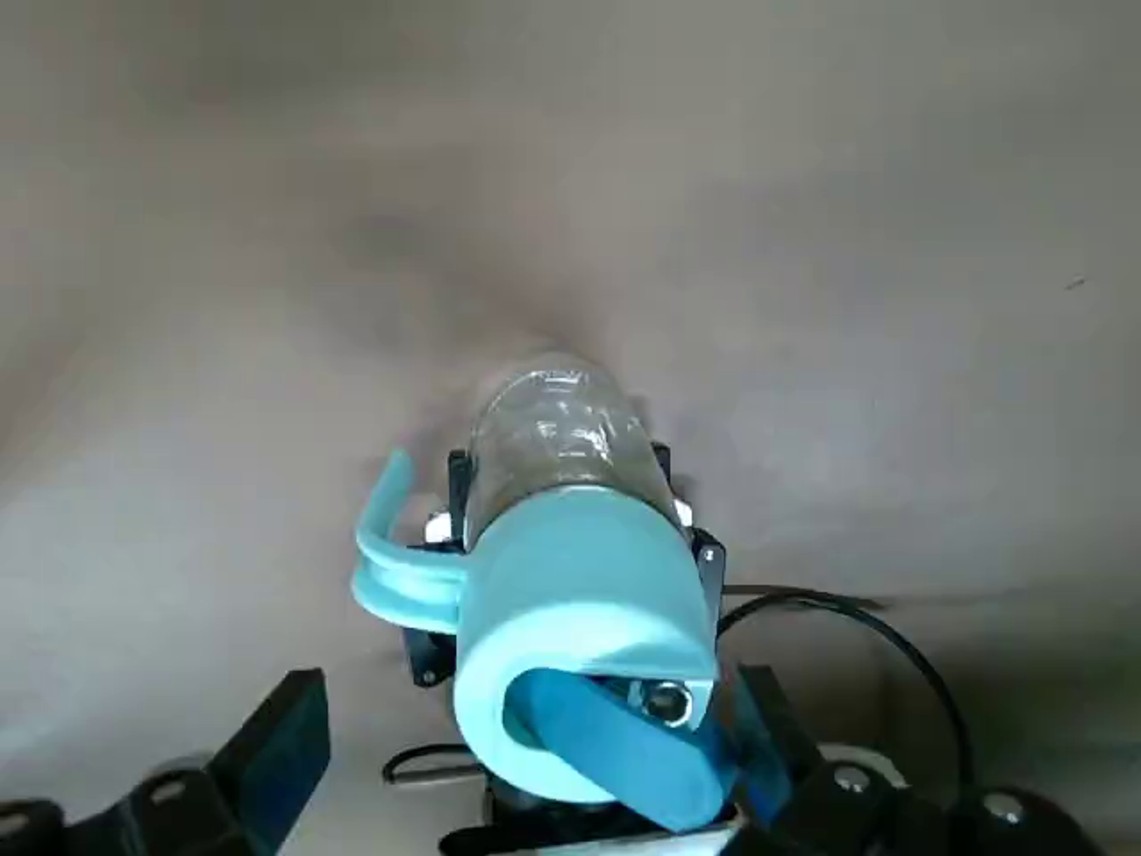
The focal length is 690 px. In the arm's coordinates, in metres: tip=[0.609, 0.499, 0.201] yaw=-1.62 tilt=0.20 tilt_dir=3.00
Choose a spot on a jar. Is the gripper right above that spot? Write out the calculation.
Jar: pixel (557, 427)
Where the gripper would land: (535, 672)
Error right in the picture ≈ 0.001 m
Error up in the picture ≈ 0.031 m
Picture right, in the arm's axes = (cos(yaw), sin(yaw)) = (cos(-1.62), sin(-1.62)) = (-0.049, -0.999)
Picture up, in the arm's axes = (-sin(yaw), cos(yaw)) = (0.999, -0.049)
Move = error right × picture right + error up × picture up = 0.001 × (-0.049, -0.999) + 0.031 × (0.999, -0.049) = (0.031, -0.003) m
Target = tip + move = (0.609, 0.499) + (0.031, -0.003) = (0.640, 0.496) m
Length of the move = √(0.031² + (-0.003)²) = 0.031 m
Lined up (within 0.02 m)? 0.031 ≥ 0.02, so no
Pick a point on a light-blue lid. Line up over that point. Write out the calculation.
Light-blue lid: pixel (580, 625)
Where the gripper would land: (535, 672)
Error right in the picture ≈ 0.010 m
Error up in the picture ≈ 0.024 m
Picture right, in the arm's axes = (cos(yaw), sin(yaw)) = (cos(-1.62), sin(-1.62)) = (-0.049, -0.999)
Picture up, in the arm's axes = (-sin(yaw), cos(yaw)) = (0.999, -0.049)
Move = error right × picture right + error up × picture up = 0.010 × (-0.049, -0.999) + 0.024 × (0.999, -0.049) = (0.023, -0.011) m
Target = tip + move = (0.609, 0.499) + (0.023, -0.011) = (0.632, 0.488) m
Length of the move = √(0.023² + (-0.011)²) = 0.025 m
Lined up before moving (within 0.02 m)? 0.025 ≥ 0.02, so no
